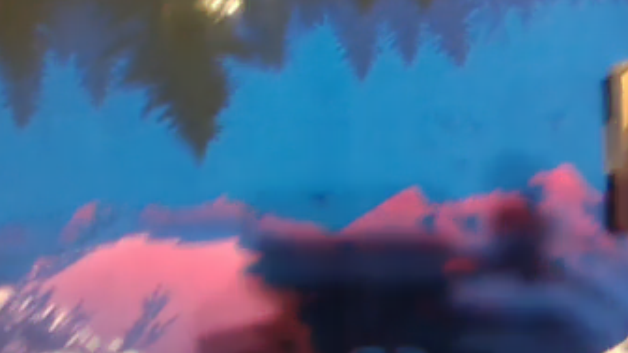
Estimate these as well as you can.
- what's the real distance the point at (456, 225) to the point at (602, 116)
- 8.9 centimeters
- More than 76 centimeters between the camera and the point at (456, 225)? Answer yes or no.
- no
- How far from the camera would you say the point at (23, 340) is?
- 41.7 centimeters
